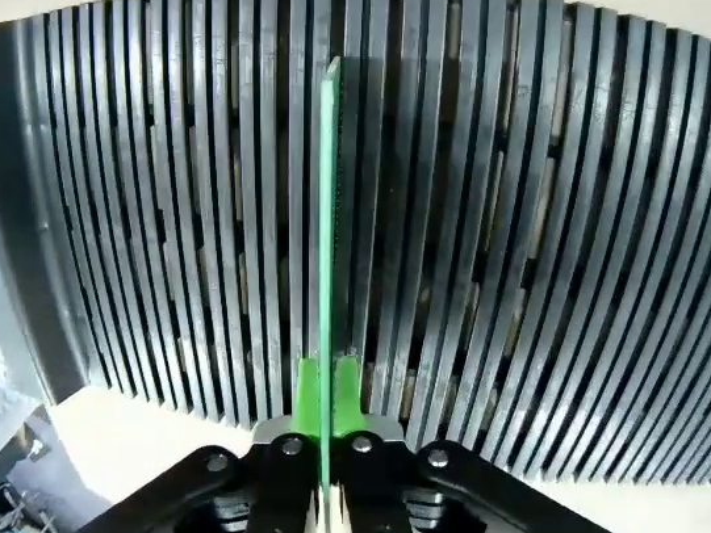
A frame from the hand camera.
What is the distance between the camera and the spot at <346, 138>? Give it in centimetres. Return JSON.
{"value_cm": 13.5}
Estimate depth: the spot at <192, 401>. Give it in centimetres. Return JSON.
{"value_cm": 20.1}
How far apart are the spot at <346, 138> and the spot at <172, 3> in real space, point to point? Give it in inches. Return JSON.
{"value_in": 2.8}
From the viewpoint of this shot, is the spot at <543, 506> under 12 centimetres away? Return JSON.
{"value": true}
